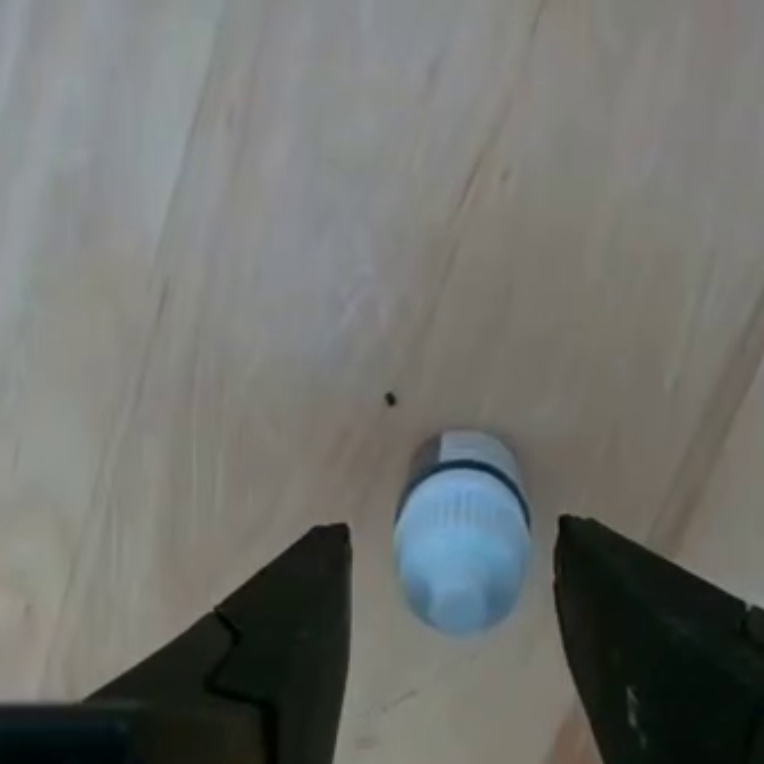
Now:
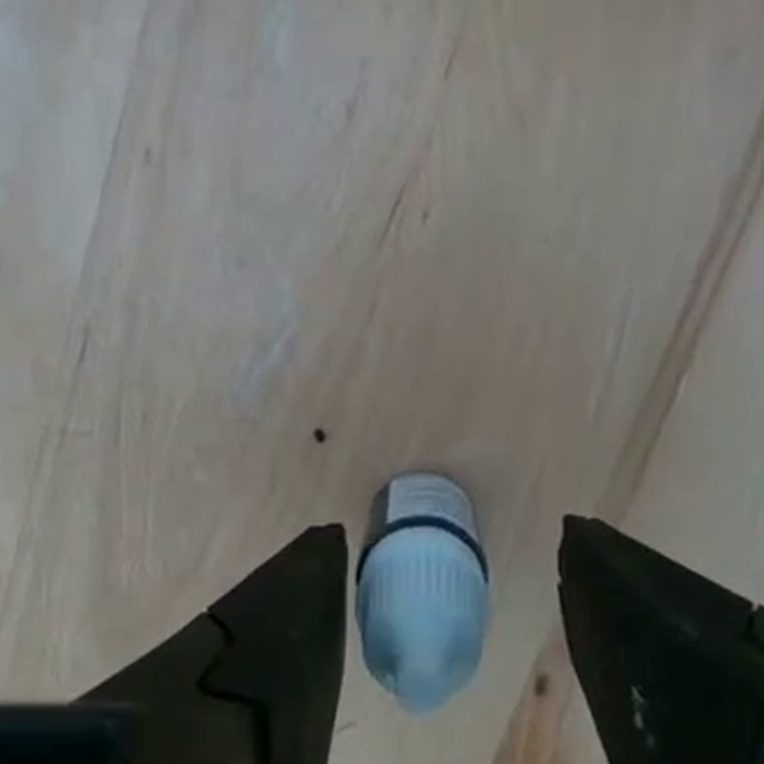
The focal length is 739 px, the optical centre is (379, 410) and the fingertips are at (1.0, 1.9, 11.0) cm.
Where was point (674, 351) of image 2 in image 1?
[756, 324]
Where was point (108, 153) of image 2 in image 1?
[191, 114]
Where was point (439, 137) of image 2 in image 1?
[521, 98]
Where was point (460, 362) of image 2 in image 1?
[534, 329]
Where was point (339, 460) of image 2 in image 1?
[409, 424]
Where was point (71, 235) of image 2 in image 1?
[153, 194]
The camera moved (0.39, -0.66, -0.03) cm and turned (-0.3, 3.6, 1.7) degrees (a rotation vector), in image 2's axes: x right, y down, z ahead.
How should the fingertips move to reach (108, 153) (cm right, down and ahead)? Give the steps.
Match in image 1: (191, 114)
Lens distortion: small
Without the rotation = (191, 114) rotated by (0.3, -3.6, -1.7) degrees = (131, 110)
Disparity in y = 110 - 153 = -43 px
Pixels from centre = 110 - 410 = -300 px
Depth = (focal length * move down - pixels from centre * move ahead) / disparity = (739 * (-0.66) - (-300) * (-0.03)) / (-43) = (-487.74 - 9) / (-43) = -496.74 / (-43) = 11.6 cm
Right of the camera = (x - centre x) * depth / focal length = (108 - 379) * 11.6 / 739 = -4.3 cm
Down from the camera = (y - centre y) * depth / focal length = (153 - 410) * 11.6 / 739 = -4.0 cm
Offset = (right, down, depth) - fingertips = (-4.3, -4.0, 11.6) - (1.0, 1.9, 11.0) = (-5.3, -5.9, 0.6) cm
Would the fingertips close on that exact spot? no
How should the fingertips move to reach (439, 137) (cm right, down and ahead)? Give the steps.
Match in image 1: (521, 98)
Lens distortion: small
Without the rotation = (521, 98) rotated by (0.3, -3.6, -1.7) degrees = (464, 93)
Disparity in y = 93 - 137 = -44 px
Pixels from centre = 93 - 410 = -317 px
Depth = (focal length * move down - pixels from centre * move ahead) / disparity = (739 * (-0.66) - (-317) * (-0.03)) / (-44) = (-487.74 - 9.51) / (-44) = -497.25 / (-44) = 11.3 cm
Right of the camera = (x - centre x) * depth / focal length = (439 - 379) * 11.3 / 739 = 0.9 cm
Down from the camera = (y - centre y) * depth / focal length = (137 - 410) * 11.3 / 739 = -4.2 cm
Offset = (right, down, depth) - fingertips = (0.9, -4.2, 11.3) - (1.0, 1.9, 11.0) = (-0.1, -6.1, 0.3) cm
Would the fingertips close on that exact spot? no
